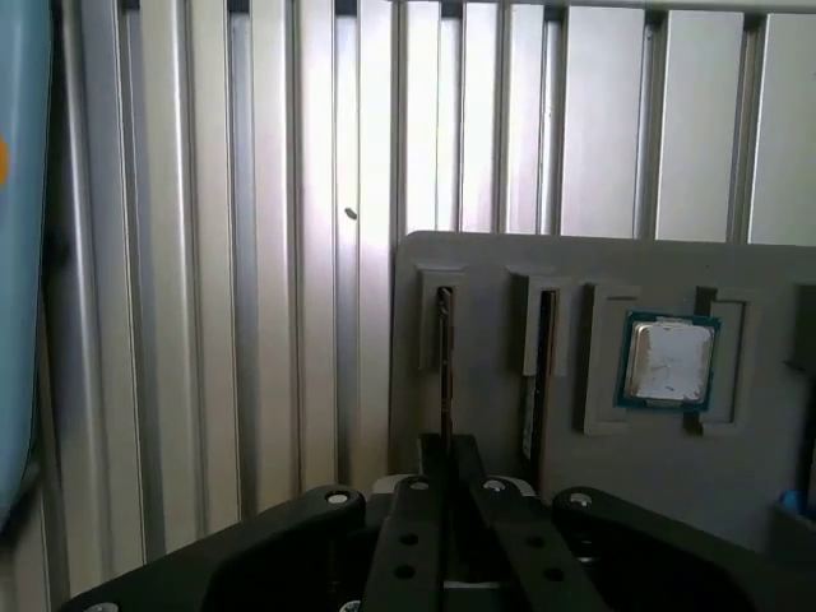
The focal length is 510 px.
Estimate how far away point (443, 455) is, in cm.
14.8
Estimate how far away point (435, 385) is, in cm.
19.5
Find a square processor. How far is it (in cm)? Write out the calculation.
Location: (667, 357)
Edges: (664, 407), (672, 316)
Span in pixels = √((672 - 664)² + (407 - 316)²) = 91 px
Physical span ≈ 3.5 cm
Distance from the camera = focal length · physical span / span in pixels = 510 · 3.5 / 91 = 19.6 cm
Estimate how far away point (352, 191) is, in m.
0.195
